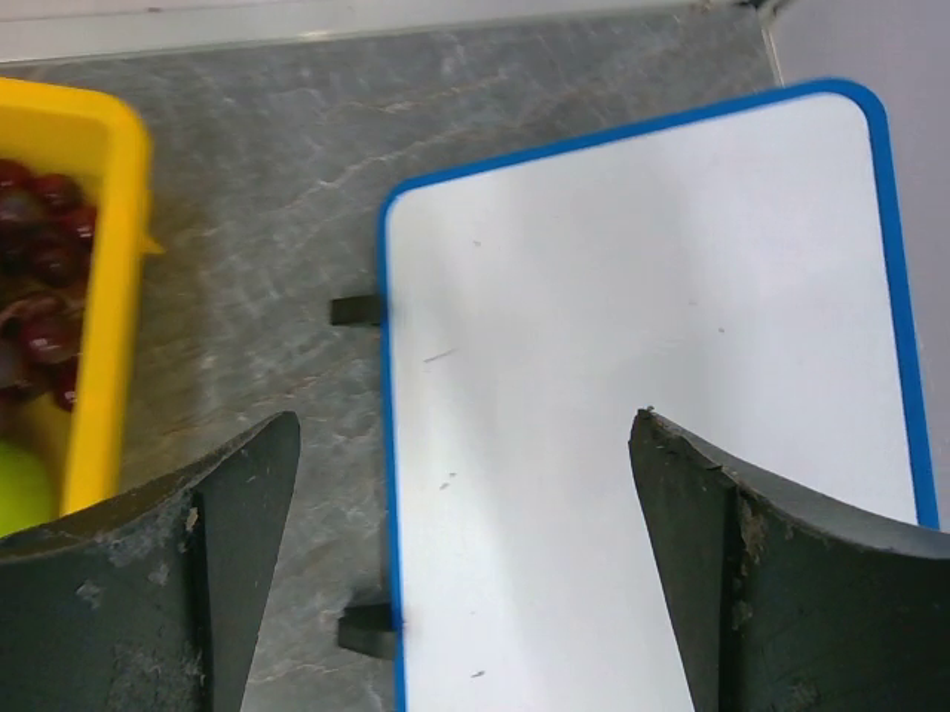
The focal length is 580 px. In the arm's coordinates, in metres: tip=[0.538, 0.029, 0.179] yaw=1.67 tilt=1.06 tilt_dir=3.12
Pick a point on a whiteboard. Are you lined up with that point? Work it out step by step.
Whiteboard: at (698, 266)
Where the gripper would land if lowered vertically: (408, 438)
Offset right in the image ≈ 0.103 m
Offset up in the image ≈ 0.064 m
Image right, in the arm's axes = (cos(yaw), sin(yaw)) = (cos(1.67), sin(1.67)) = (-0.099, 0.995)
Image up, in the arm's axes = (-sin(yaw), cos(yaw)) = (-0.995, -0.099)
Move = offset right × image right + offset up × image up = 0.103 × (-0.099, 0.995) + 0.064 × (-0.995, -0.099) = (-0.074, 0.096) m
Target = tip + move = (0.538, 0.029) + (-0.074, 0.096) = (0.464, 0.125) m
Distance to move = √((-0.074)² + 0.096²) = 0.121 m
Lined up (within 0.02 m)? 0.121 ≥ 0.02, so no
